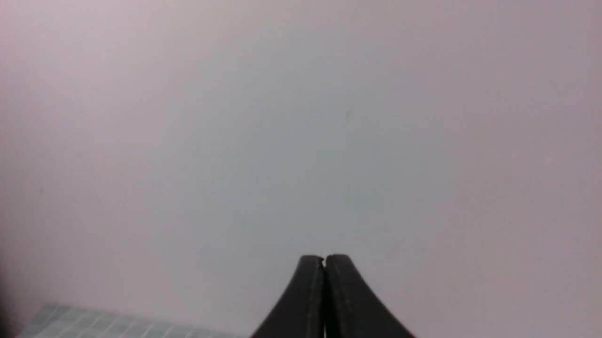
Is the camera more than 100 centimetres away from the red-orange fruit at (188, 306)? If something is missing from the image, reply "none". none
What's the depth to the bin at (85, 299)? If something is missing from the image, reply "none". none
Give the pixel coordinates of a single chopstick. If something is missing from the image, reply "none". none
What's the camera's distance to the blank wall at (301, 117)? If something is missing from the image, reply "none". 57.0 centimetres.
